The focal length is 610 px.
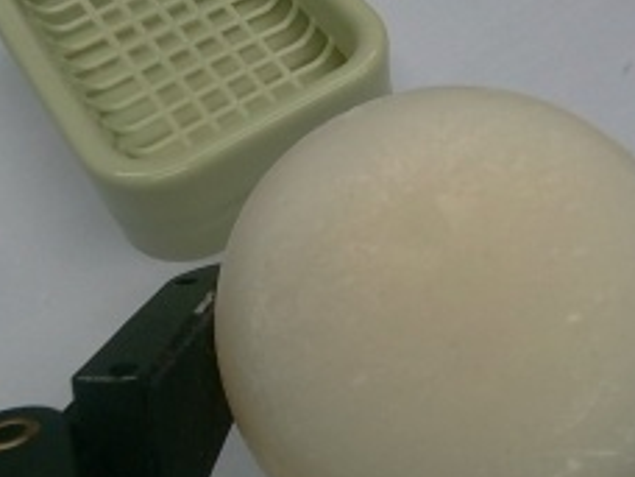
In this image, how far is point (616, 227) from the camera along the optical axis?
7.0cm

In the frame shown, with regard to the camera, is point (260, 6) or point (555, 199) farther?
point (260, 6)

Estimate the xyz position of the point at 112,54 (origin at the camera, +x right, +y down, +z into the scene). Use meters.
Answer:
(-0.059, -0.053, 0.187)

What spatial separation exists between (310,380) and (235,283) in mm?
16

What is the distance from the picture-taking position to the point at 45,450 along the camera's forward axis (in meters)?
0.064

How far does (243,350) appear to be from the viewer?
0.074 metres

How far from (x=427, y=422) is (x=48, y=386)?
0.389 feet

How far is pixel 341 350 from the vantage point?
0.230 ft

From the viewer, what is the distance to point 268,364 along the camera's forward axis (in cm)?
7.2

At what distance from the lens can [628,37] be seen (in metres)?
0.194

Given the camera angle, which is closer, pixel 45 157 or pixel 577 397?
pixel 577 397

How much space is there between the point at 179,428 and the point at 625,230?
0.059 m

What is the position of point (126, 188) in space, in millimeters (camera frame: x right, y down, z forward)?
(-43, -11, 146)

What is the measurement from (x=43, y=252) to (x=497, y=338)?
0.469 ft

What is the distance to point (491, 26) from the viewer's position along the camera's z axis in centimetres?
20.2

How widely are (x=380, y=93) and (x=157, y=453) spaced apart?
118 mm

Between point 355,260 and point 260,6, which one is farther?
point 260,6

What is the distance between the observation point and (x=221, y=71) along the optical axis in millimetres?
183

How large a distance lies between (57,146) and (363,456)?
160mm

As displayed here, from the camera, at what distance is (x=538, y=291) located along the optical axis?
0.068m

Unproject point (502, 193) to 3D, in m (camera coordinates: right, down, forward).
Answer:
(0.023, -0.005, 0.072)
